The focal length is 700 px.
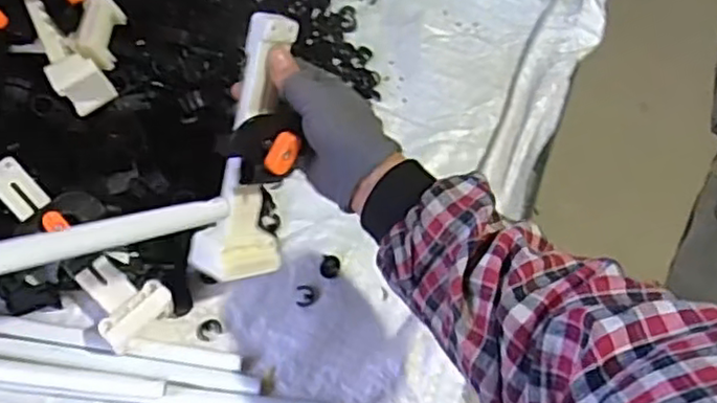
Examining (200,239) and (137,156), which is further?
(137,156)

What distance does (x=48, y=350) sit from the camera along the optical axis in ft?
1.969

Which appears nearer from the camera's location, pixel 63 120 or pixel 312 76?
pixel 312 76

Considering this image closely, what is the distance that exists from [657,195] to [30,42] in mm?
1430

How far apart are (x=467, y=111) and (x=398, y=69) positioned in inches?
3.46

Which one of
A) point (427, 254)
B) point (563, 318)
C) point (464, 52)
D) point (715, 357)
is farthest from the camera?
point (464, 52)

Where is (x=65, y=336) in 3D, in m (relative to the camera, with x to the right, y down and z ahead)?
(-0.253, 0.116, 0.605)

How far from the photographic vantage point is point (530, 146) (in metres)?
0.715

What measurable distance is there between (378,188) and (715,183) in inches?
51.98

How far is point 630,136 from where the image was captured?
1.742 meters

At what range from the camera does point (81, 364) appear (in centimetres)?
59.8

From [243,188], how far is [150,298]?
0.448 ft

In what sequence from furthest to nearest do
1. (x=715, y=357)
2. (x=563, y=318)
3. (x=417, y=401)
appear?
(x=417, y=401)
(x=563, y=318)
(x=715, y=357)

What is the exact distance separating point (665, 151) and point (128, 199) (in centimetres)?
139.3

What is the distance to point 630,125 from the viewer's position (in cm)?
175.0

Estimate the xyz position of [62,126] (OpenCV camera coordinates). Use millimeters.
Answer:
(-278, -71, 648)

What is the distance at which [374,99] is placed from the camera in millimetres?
733

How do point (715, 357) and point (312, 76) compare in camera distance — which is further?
point (312, 76)

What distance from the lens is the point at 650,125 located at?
5.613ft

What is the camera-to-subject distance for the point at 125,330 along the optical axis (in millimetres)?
581

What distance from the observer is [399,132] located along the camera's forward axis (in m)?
0.724

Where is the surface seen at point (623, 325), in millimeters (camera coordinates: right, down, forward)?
(124, 57, 332)

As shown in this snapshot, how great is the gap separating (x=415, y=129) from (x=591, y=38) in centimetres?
22.9
